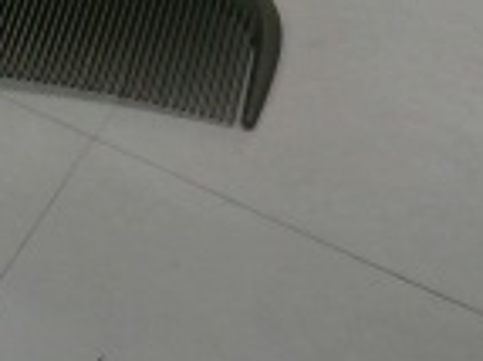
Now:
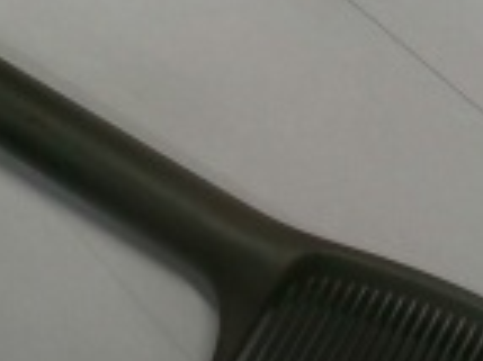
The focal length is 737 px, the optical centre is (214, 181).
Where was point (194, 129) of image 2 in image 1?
out of view
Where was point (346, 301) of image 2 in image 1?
out of view
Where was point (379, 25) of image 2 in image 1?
out of view
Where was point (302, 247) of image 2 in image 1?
out of view
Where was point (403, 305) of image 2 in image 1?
out of view
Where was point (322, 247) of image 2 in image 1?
out of view
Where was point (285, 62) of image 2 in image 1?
out of view
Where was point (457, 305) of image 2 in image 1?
out of view
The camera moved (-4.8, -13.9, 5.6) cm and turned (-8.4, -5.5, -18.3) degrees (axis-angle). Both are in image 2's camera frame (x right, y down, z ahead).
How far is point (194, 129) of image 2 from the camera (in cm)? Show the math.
In image 1: out of view, so can't triangulate
Depth ≈ 18.4 cm
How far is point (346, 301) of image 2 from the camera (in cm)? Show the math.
In image 1: out of view, so can't triangulate
Depth ≈ 15.8 cm
